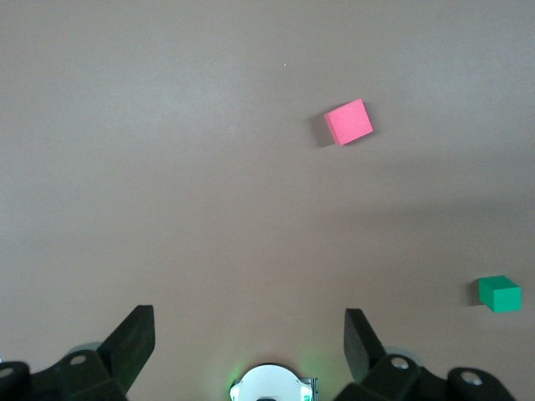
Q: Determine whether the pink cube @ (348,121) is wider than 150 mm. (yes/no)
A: no
